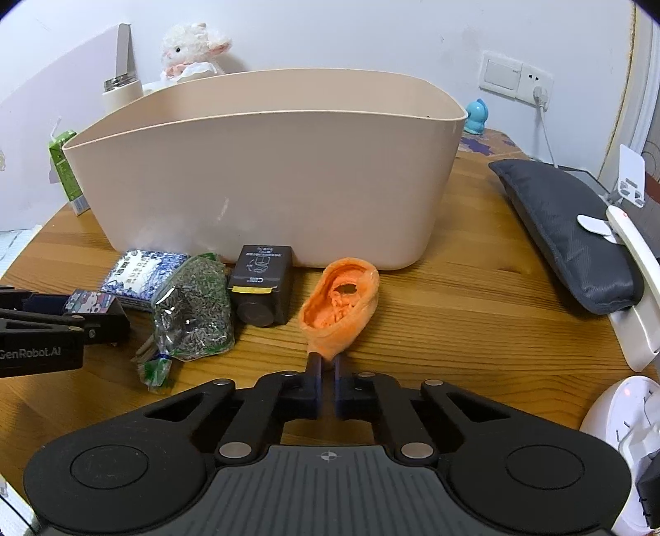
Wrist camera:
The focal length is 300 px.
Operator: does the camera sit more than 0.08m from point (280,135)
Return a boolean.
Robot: true
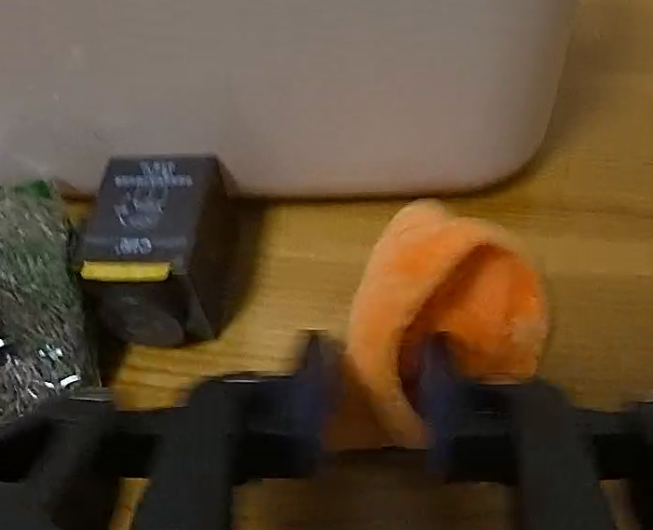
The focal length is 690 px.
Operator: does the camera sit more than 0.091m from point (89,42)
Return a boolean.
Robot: true
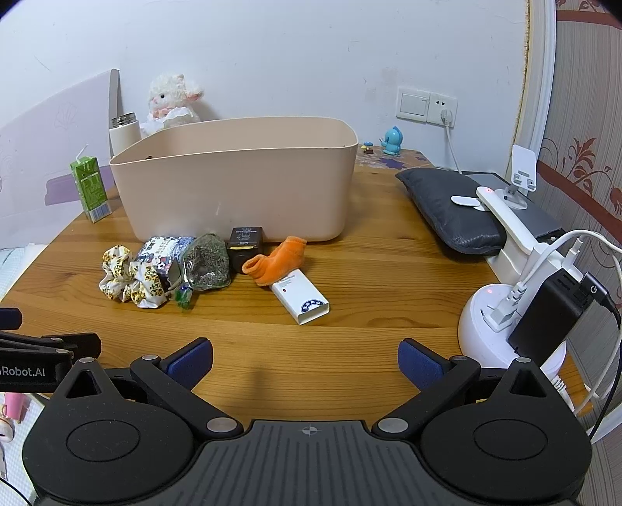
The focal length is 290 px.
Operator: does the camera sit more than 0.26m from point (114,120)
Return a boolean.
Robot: true
